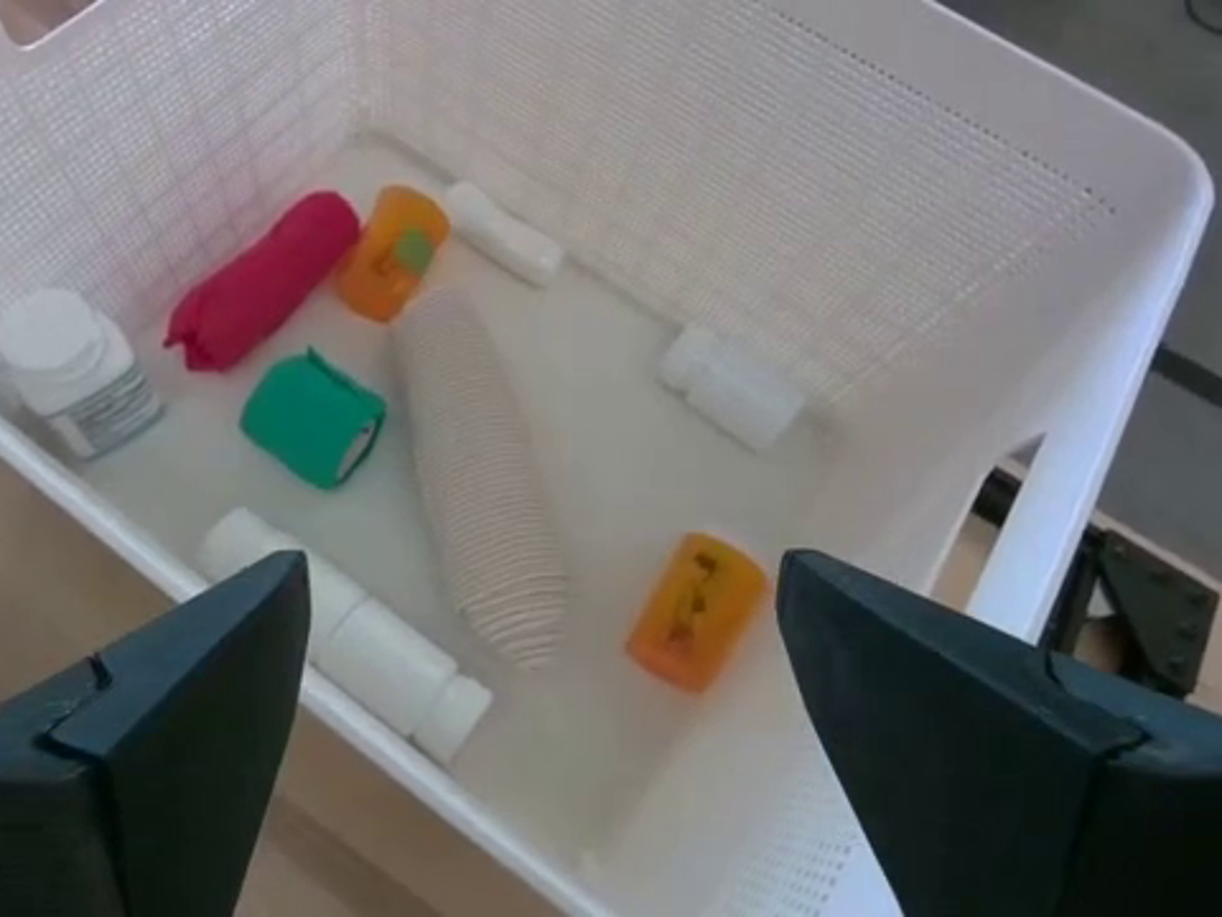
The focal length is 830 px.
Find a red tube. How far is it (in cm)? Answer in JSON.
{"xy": [232, 309], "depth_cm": 41.0}
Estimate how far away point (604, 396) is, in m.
0.43
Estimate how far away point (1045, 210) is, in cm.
29.5
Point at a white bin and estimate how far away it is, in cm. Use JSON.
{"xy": [815, 174], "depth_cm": 34.1}
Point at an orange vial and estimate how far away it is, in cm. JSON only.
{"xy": [698, 615], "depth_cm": 37.4}
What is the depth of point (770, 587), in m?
0.39
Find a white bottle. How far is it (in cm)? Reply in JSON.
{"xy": [75, 373], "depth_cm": 35.0}
